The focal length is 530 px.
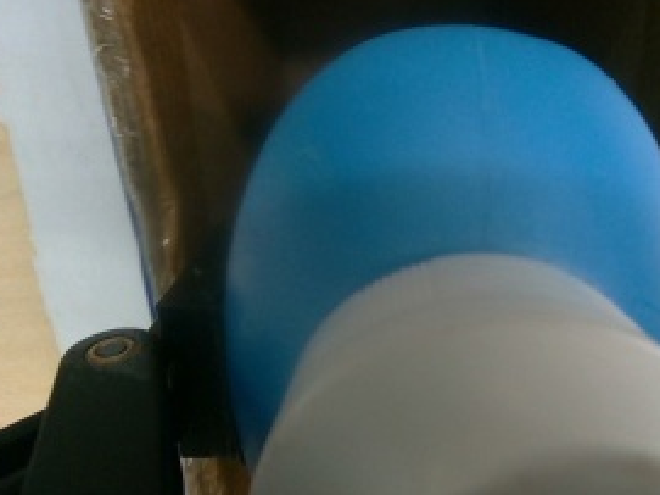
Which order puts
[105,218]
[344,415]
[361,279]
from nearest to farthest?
[344,415] < [361,279] < [105,218]

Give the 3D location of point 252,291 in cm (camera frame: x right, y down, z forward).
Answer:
(-1.3, 0.7, 8.9)

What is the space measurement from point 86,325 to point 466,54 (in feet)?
0.894

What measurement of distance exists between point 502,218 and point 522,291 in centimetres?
1.5

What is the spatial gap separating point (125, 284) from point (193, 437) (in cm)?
20.5

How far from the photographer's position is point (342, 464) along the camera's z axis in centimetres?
5.6

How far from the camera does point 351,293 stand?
0.080m

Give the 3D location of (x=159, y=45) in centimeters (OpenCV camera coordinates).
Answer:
(-2.9, -3.4, 9.0)

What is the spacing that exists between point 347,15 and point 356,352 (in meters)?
0.201

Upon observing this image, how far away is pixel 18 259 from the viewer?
29.8cm

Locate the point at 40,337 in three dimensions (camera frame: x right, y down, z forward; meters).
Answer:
(-0.166, 0.052, 0.316)

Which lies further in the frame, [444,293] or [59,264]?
[59,264]

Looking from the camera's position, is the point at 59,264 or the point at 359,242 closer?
the point at 359,242

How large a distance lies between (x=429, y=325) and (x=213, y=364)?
47mm

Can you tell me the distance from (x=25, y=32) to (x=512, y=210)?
0.822ft

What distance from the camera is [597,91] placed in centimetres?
8.4

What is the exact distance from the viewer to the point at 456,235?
78 millimetres

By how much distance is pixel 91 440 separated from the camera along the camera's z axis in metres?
0.072

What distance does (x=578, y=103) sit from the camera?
8.3 cm

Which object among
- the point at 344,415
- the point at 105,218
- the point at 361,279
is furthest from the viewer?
the point at 105,218

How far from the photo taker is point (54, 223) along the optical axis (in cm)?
27.7

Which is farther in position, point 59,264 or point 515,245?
point 59,264

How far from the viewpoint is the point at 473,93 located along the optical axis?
0.081m
